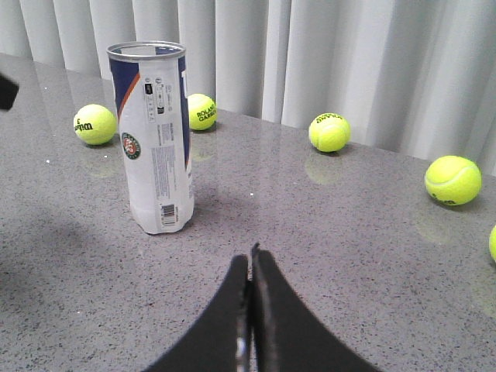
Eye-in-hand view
If the true camera distance of the can at [149, 69] were mistakenly recorded as the distance of the Wilson ball at [95, 123], would the recorded value for the Wilson ball at [95, 123] be too low or too high?
[A] too high
[B] too low
[B] too low
If you push the Wilson ball at [95, 123] toward the centre of the photo, on which side of it are you, left or right?
[A] right
[B] left
[B] left
Is it false that the can at [149, 69] sits left of the photo's centre?
[A] no
[B] yes
[A] no
